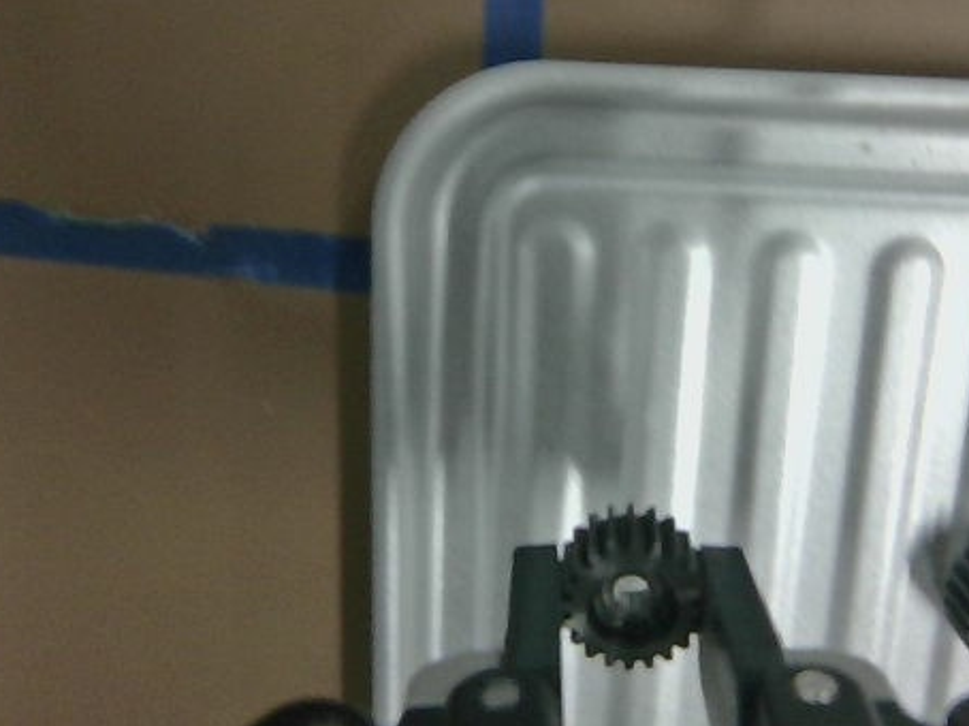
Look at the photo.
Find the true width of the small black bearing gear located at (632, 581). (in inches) 0.8 in
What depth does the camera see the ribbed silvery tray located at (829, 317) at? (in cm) 17.0 cm
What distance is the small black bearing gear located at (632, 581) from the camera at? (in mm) 150 mm
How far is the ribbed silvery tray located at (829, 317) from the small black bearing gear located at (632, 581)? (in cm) 5.6 cm
